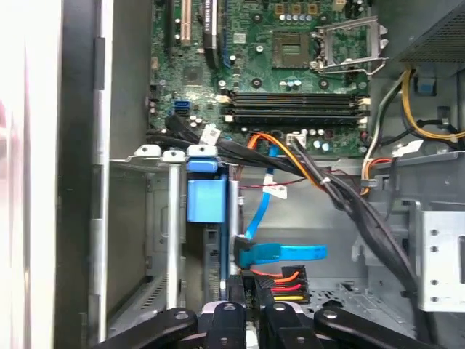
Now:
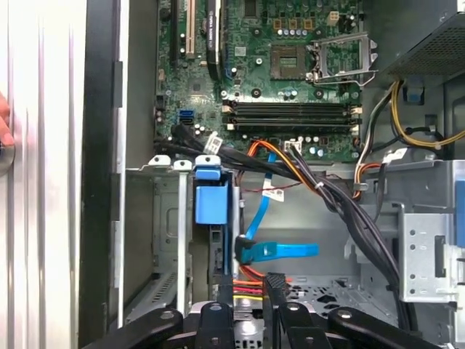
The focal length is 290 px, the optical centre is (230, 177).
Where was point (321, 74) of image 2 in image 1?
[326, 63]
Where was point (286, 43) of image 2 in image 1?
[289, 29]
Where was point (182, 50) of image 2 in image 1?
[177, 37]
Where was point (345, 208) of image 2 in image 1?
[354, 206]
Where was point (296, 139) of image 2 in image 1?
[299, 132]
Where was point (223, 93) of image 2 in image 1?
[221, 83]
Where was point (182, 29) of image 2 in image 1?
[177, 14]
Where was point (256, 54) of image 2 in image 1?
[256, 41]
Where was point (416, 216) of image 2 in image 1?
[436, 214]
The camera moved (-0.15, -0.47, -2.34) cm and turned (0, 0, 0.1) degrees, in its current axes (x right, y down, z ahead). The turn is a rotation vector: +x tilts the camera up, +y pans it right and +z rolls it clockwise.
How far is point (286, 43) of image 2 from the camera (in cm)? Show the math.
In image 1: (289, 29)
Lens distortion: small
With the camera's turn undone = (289, 29) rotated by (0, 0, -0.1) degrees = (289, 29)
Parallax in y = 29 - 43 = -14 px
Pixels from centre = 29 - 177 = -148 px
Depth = (focal length × move down - pixels from centre × move ahead) / parallax = (290 × (-0.47) - (-148) × (-2.34)) / (-14) = (-136.3 - 346.32) / (-14) = -482.62 / (-14) = 34.5 cm
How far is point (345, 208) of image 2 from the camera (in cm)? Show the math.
In image 1: (354, 206)
Lens distortion: small
With the camera's turn undone = (354, 206) rotated by (0, 0, -0.1) degrees = (354, 206)
Parallax in x = 354 - 345 = 9 px, too small to triangulate
Estimated depth ≈ 27.0 cm
